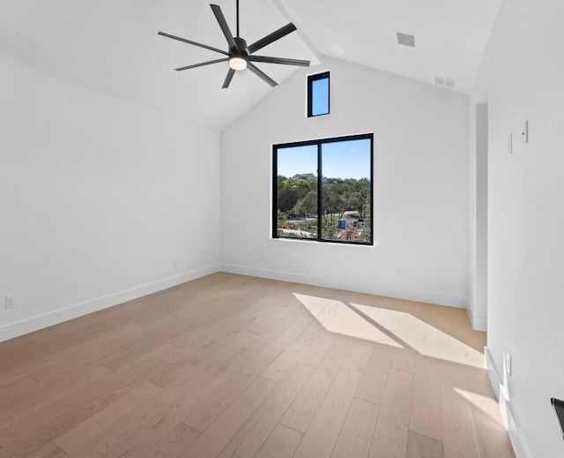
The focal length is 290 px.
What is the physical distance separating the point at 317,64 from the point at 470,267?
11.9 feet

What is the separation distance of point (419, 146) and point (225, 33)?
2764 mm

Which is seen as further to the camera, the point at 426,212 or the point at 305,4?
the point at 426,212

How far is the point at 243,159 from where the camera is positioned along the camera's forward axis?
538 centimetres

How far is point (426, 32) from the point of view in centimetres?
256

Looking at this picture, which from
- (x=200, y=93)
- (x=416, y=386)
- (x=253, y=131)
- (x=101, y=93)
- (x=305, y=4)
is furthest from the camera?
(x=253, y=131)

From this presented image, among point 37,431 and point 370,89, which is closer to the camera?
point 37,431

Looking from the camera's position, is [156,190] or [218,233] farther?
[218,233]

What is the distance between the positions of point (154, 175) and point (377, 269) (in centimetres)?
362

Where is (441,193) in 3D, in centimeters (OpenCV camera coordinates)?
(208, -46, 380)

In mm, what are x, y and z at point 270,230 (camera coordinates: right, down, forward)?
(-212, 31, 5180)

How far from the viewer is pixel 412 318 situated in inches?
135

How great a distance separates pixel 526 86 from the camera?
4.62 ft

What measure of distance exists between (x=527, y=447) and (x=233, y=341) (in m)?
2.24

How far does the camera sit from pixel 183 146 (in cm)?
487

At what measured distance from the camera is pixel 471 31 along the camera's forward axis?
2326 millimetres

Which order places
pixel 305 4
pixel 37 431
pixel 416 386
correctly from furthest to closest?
pixel 305 4 > pixel 416 386 > pixel 37 431

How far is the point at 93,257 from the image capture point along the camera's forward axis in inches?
143

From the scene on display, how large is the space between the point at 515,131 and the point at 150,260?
14.5 ft

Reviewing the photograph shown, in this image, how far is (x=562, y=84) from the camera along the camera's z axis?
40.7 inches

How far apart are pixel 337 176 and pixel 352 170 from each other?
246 mm

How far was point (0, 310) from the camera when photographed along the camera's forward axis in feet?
9.41

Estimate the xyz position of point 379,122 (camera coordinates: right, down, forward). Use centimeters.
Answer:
(139, -152, 415)
